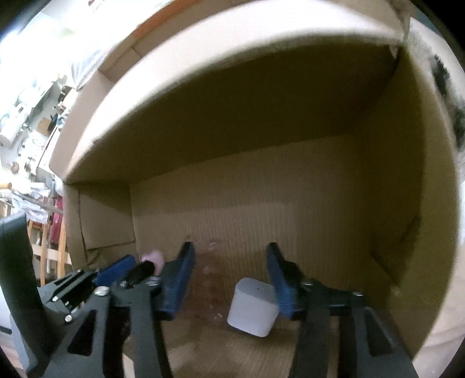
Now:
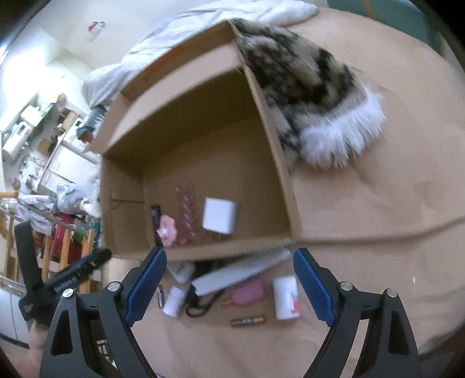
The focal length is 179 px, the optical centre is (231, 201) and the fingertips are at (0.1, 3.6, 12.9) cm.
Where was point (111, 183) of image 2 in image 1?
[83, 224]
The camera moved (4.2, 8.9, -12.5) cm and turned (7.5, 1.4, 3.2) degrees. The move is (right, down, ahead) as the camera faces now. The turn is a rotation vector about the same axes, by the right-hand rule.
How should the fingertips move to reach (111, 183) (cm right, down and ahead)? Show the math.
Match in image 1: (83, 224)
Lens distortion: too large to triangulate
Depth ≈ 26.8 cm
Right of the camera ≈ -21.6 cm
Down from the camera ≈ -3.3 cm
From the fingertips = (right, down, depth) − fingertips = (-21.6, -3.3, 26.8) − (0.1, 3.6, 12.9) = (-21.7, -6.9, 13.9) cm
Between the fingers? no
